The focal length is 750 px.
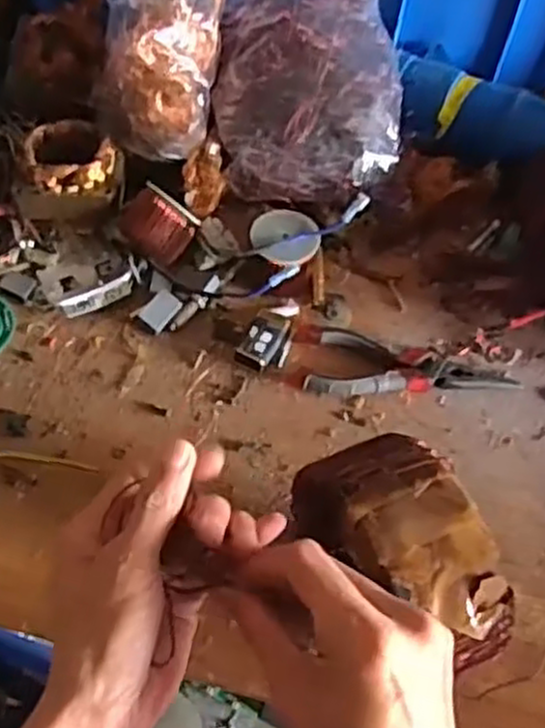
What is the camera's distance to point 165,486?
1.086ft

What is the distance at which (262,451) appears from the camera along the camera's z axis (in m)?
0.53

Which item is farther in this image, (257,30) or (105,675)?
(257,30)

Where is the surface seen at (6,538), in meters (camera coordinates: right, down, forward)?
(-0.177, 0.116, 0.475)

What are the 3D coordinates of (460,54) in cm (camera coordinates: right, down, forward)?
(15.6, -25.8, 71.7)

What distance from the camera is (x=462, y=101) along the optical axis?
2.190 feet

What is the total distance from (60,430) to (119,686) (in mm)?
249

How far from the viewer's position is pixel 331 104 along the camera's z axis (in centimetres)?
61.9

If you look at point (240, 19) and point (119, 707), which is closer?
point (119, 707)

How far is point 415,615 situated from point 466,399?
28.7cm

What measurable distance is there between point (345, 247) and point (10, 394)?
11.45 inches

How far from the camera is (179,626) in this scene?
0.36 metres

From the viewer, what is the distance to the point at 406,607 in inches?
11.84

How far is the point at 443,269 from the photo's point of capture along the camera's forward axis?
63.3 centimetres

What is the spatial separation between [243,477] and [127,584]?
202 millimetres

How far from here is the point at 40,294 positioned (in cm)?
59.0

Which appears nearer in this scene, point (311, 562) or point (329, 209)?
point (311, 562)

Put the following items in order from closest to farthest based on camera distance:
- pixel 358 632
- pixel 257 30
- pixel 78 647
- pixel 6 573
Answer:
pixel 358 632 → pixel 78 647 → pixel 6 573 → pixel 257 30

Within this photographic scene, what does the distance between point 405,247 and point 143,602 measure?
412 millimetres

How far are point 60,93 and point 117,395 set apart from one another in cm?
27.5

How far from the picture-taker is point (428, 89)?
26.44 inches

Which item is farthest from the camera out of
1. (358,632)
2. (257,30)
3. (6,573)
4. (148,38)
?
(257,30)

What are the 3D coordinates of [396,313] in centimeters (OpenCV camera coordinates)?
(9.4, -3.6, 61.3)
